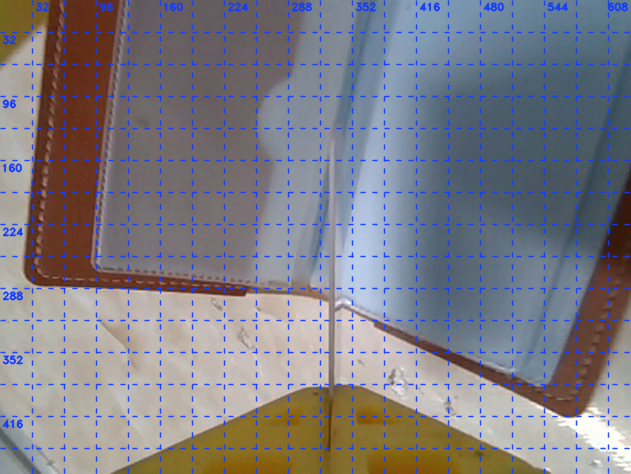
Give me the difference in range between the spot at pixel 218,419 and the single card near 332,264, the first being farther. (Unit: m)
By about 0.045 meters.
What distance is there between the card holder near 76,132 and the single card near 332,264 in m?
Roughly 0.076 meters.
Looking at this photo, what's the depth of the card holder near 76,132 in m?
Roughly 0.137 meters.
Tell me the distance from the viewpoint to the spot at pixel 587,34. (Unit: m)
0.122 meters, roughly.
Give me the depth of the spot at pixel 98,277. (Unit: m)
Looks like 0.152 meters.
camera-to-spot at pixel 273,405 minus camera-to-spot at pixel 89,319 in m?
Looks like -0.156 meters.
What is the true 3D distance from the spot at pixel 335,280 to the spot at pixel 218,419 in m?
Just about 0.078 meters.
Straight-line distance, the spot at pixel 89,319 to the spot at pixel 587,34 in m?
Roughly 0.207 meters.
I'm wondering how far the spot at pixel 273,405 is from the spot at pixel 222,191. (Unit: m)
0.081 meters
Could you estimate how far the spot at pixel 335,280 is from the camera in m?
0.172 meters or so.
